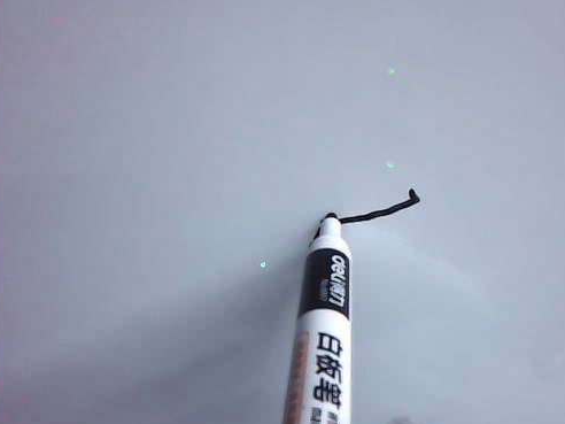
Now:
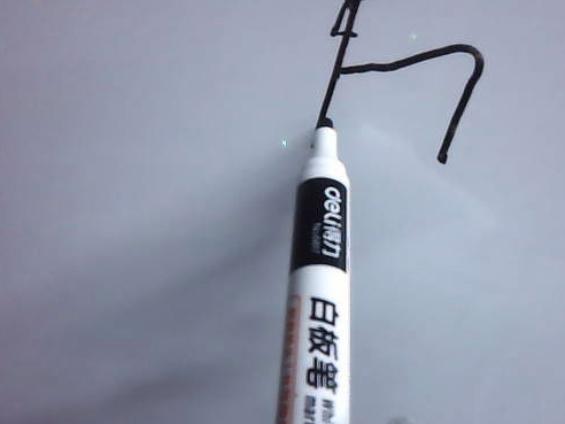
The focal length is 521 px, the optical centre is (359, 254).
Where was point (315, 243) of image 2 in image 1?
moved
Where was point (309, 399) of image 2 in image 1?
moved
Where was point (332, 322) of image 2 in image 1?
moved
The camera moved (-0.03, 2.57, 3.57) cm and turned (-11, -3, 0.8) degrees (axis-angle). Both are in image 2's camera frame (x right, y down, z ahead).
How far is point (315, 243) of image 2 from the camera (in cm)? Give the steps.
Same point in image 1: it moved, so can't triangulate
Depth ≈ 12.1 cm
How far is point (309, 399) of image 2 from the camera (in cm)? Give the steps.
Same point in image 1: it moved, so can't triangulate
Depth ≈ 9.9 cm
